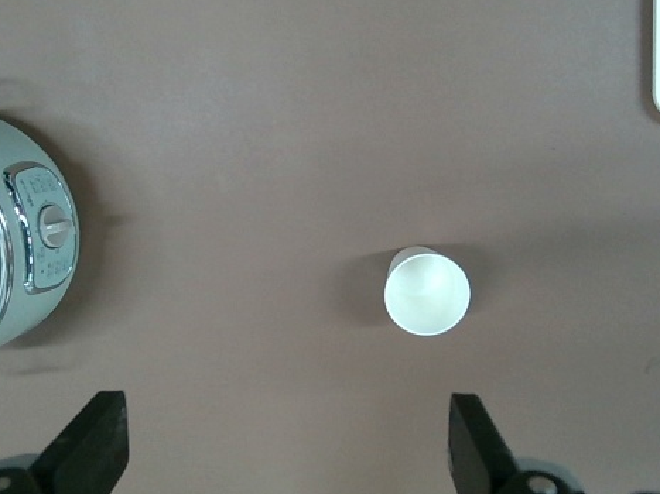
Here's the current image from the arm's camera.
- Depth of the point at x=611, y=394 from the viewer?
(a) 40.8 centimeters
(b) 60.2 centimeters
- b
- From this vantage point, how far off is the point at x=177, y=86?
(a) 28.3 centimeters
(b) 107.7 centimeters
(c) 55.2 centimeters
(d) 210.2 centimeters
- c
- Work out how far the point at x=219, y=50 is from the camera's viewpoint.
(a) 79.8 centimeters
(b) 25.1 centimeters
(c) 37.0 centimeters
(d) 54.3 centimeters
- d
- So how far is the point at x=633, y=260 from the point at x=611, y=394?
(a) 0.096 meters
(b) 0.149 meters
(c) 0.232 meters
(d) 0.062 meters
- b
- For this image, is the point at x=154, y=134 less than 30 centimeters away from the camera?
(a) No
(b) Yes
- a
